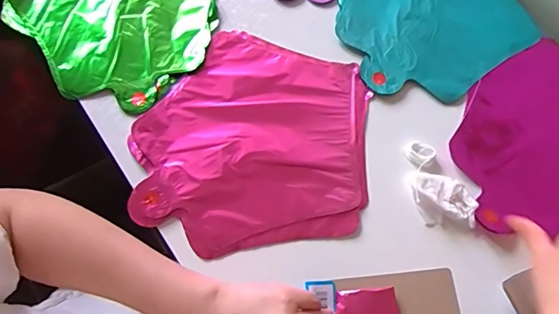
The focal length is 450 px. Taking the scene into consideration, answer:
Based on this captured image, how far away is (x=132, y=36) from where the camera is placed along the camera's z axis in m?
0.53

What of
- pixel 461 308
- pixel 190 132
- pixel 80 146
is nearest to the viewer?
pixel 461 308

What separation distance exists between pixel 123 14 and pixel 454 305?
1.591 ft

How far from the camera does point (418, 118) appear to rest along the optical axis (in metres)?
0.50

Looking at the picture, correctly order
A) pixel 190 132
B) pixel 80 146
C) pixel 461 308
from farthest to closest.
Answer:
1. pixel 80 146
2. pixel 190 132
3. pixel 461 308

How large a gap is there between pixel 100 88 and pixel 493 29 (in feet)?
1.54

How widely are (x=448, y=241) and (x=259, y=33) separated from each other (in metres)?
0.32

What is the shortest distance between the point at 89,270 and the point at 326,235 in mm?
222

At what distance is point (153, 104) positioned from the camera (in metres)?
0.50

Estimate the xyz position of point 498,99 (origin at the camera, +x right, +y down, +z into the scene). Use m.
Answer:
(0.249, -0.066, 0.514)

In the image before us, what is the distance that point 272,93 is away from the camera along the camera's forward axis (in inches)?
19.94

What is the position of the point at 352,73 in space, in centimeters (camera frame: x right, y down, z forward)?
(8.4, -9.6, 51.6)

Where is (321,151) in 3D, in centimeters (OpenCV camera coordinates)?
(4.4, -0.5, 48.2)

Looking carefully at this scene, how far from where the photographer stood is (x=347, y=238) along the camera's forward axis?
1.501ft

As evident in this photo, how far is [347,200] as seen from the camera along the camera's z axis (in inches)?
18.34

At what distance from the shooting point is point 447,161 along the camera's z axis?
0.48 meters

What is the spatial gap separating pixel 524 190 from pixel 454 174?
0.07 m

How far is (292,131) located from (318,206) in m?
0.09

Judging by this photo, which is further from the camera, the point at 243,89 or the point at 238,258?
the point at 243,89

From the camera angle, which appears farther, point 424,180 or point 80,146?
point 80,146

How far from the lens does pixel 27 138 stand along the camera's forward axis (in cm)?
108.5

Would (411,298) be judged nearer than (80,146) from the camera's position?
Yes

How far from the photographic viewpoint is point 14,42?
38.75 inches
